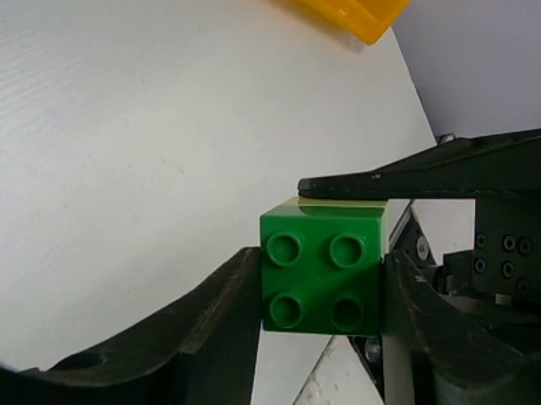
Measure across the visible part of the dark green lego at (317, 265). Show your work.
Real size ≈ 3.0 cm
Endpoints: (260, 263), (378, 269)
Size in pixels = sqrt((378 - 260)^2 + (269 - 263)^2) = 118 px
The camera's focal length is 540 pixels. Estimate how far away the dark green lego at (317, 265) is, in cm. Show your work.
Distance = focal length * real size / size in pixels = 540 * 3.0 / 118 = 13.7 cm
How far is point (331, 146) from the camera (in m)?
0.55
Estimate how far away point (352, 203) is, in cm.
15.8
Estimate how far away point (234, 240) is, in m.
0.42
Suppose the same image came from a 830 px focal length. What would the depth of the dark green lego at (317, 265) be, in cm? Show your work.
Distance = focal length * real size / size in pixels = 830 * 3.0 / 118 = 21.1 cm
